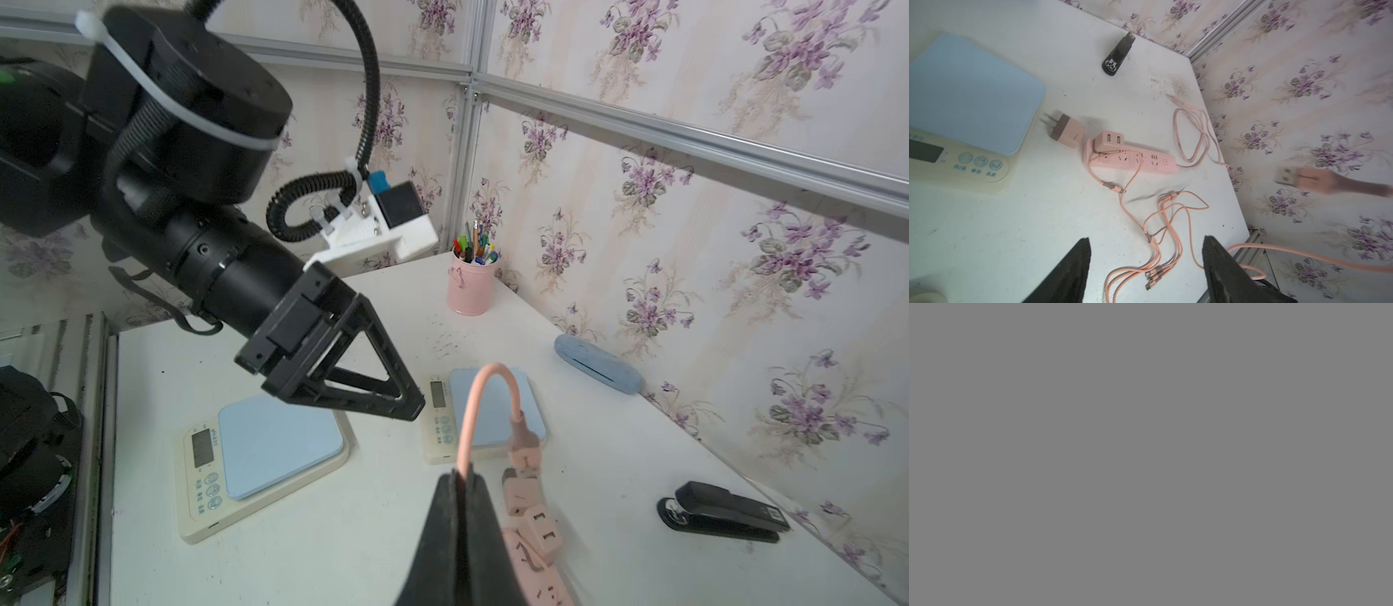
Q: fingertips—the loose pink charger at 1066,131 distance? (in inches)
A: 9.8 inches away.
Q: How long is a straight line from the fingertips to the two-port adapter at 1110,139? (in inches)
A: 8.2 inches in a straight line.
